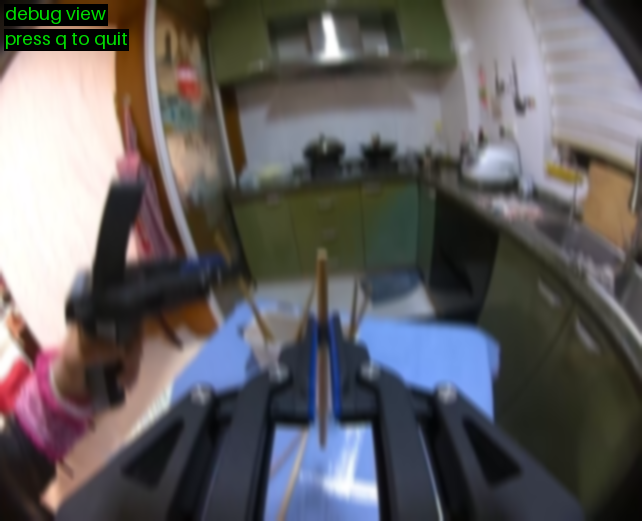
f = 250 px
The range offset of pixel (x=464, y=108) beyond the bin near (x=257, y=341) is 1.01 m.
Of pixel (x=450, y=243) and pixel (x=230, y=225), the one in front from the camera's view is pixel (x=450, y=243).
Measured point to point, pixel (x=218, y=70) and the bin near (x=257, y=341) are 1.87 m apart.
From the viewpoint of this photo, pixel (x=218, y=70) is 1.24 m away.
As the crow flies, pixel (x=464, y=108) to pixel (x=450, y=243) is 1.11 m.
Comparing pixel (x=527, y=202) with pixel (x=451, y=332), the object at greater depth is pixel (x=527, y=202).
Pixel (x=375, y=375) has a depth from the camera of 0.08 m.
